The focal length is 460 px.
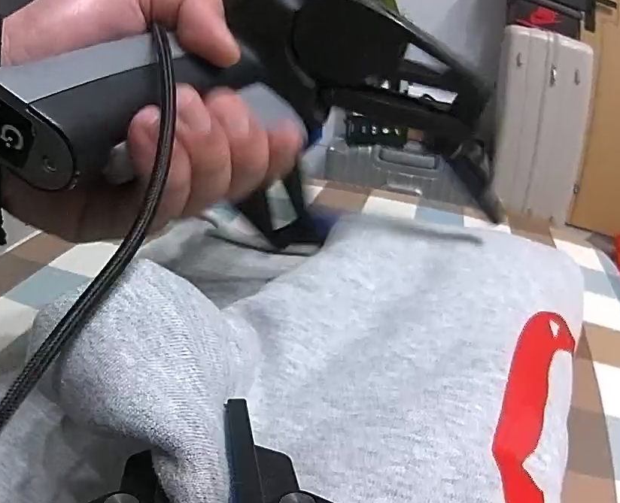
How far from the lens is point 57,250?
0.396 metres

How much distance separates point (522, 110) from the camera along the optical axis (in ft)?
4.071

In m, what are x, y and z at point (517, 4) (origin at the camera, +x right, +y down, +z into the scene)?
(0.695, -0.774, 1.220)

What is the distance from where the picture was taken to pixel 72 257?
0.387m

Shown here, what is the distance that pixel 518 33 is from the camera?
115.4 cm

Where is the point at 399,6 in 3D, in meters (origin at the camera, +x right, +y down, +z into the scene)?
(0.394, -0.952, 1.622)

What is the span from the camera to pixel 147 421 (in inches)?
3.45

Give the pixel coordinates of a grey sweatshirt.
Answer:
(381, 357)

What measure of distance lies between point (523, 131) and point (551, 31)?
0.332 meters

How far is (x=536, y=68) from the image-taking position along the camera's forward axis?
46.31 inches

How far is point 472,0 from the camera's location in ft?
5.012

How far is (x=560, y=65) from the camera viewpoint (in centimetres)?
114.6

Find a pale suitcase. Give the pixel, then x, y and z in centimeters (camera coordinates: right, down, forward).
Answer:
[542, 108], at (71.0, -42.5, 121.5)
